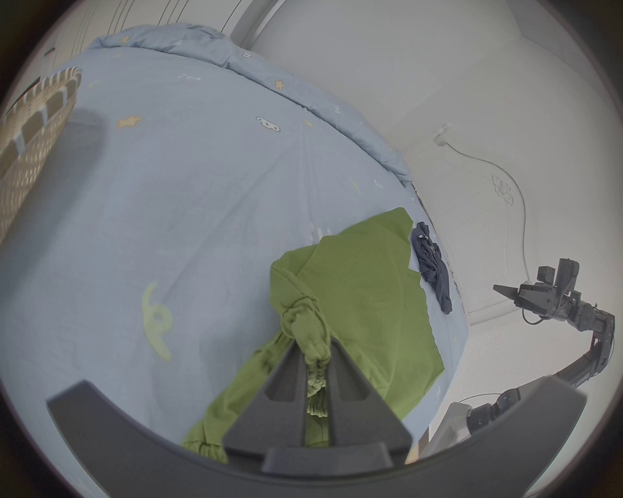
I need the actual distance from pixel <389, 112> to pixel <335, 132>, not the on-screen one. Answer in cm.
Roughly 141.1 cm.

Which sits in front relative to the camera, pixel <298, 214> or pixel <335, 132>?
Pixel <298, 214>.

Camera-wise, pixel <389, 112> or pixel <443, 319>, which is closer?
Pixel <443, 319>.

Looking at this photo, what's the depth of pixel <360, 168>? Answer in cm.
Roughly 49.7 cm.

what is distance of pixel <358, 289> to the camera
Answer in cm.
Roughly 15.6 cm.

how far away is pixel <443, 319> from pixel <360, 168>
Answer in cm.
Roughly 56.7 cm.

